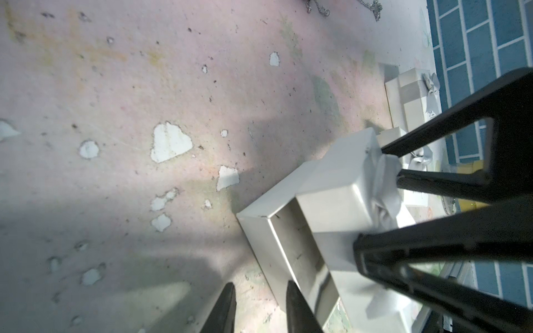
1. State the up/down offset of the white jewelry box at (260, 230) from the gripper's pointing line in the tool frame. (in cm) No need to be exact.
2 cm up relative to the gripper axis.
